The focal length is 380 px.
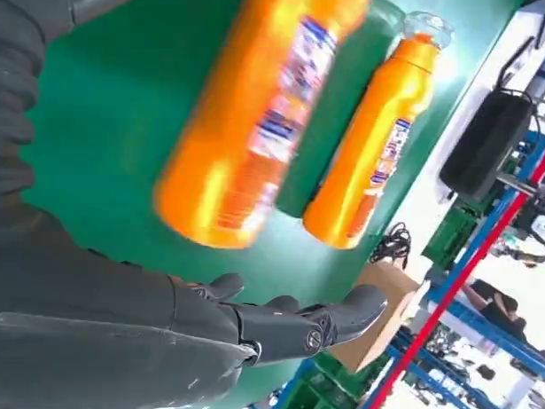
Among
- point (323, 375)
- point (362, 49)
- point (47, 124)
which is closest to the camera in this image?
point (47, 124)

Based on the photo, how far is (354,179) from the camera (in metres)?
0.466

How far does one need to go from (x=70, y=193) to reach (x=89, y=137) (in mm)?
43

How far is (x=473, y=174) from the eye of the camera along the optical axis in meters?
0.943

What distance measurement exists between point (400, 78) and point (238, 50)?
241 millimetres

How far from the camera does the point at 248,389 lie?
709 millimetres

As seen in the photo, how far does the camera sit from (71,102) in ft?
0.789

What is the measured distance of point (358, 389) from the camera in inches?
108.09

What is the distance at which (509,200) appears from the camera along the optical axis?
92.25 inches

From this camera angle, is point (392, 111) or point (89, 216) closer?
point (89, 216)

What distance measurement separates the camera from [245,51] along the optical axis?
10.46 inches

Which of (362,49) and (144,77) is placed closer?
(144,77)

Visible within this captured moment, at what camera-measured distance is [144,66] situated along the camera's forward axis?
26.1cm

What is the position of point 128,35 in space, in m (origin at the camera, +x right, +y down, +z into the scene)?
(-0.089, -0.106, 0.243)

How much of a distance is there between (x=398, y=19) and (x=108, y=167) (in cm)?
37.0

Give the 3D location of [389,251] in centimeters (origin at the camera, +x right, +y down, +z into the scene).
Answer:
(27.5, 11.0, 88.4)

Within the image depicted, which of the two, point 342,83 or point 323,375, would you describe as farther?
point 323,375

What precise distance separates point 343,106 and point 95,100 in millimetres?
295

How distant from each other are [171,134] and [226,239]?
92 mm

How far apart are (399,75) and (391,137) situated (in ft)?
0.235

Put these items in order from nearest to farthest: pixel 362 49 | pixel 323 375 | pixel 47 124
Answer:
pixel 47 124, pixel 362 49, pixel 323 375

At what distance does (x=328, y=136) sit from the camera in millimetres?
469

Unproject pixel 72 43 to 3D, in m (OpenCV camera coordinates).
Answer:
(-0.114, -0.092, 0.224)
